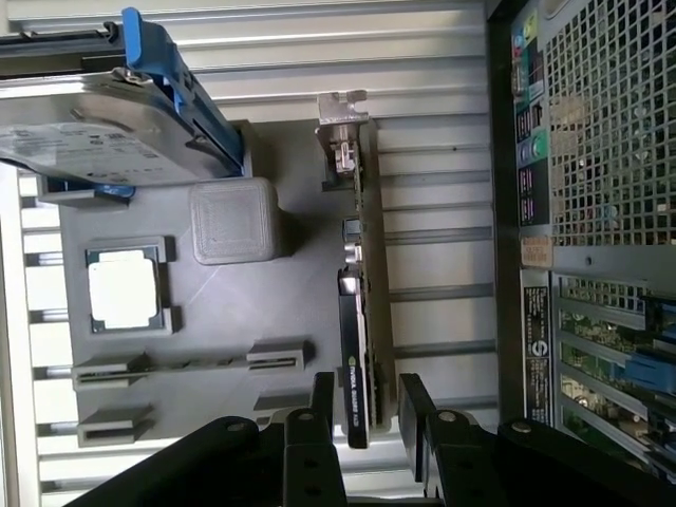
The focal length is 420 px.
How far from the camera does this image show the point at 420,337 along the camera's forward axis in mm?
287

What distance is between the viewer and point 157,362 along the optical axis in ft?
0.92

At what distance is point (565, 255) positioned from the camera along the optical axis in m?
0.21

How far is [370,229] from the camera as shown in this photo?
0.28 metres

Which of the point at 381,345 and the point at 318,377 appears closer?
the point at 318,377

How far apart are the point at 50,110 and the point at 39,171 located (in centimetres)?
9.8

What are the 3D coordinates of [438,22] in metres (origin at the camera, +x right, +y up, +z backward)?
(0.068, 0.160, -0.282)

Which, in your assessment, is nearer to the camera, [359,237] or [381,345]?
[359,237]

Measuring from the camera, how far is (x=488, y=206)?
285 millimetres

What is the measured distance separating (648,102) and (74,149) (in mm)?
237

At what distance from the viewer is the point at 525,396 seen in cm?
27.1

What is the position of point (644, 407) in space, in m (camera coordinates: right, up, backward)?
(0.122, -0.060, -0.165)

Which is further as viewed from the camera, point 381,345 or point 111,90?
point 381,345

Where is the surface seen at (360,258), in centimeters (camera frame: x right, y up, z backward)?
(1.1, 0.0, -20.6)

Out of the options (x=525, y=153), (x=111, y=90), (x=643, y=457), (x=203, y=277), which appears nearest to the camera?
(x=111, y=90)

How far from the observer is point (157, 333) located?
0.876 feet

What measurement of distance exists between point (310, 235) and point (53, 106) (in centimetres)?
16.3

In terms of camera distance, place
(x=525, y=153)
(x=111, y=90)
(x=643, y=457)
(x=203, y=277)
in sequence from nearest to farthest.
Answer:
1. (x=111, y=90)
2. (x=643, y=457)
3. (x=525, y=153)
4. (x=203, y=277)

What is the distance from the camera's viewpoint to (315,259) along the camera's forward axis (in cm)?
27.9

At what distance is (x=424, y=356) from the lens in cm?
28.8

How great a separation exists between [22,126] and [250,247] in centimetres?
10.1

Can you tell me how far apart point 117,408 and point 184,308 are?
0.269 ft

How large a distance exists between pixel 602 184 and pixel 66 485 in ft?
1.24
